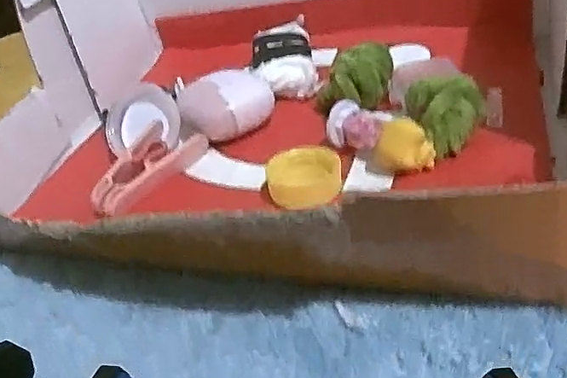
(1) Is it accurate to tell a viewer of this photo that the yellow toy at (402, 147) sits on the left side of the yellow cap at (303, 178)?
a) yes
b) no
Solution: b
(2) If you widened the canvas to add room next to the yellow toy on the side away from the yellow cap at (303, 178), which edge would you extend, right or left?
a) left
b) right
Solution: b
